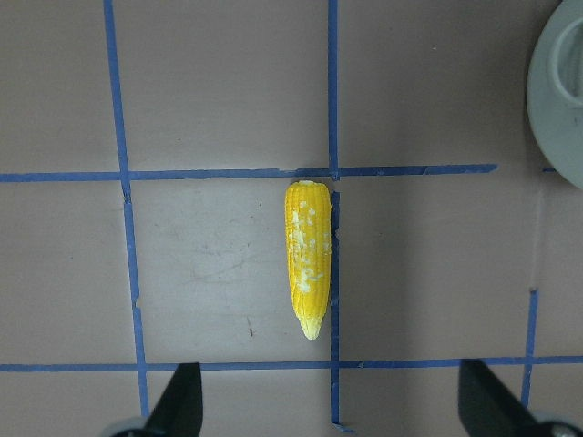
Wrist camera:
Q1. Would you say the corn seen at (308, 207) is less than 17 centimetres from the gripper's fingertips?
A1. nope

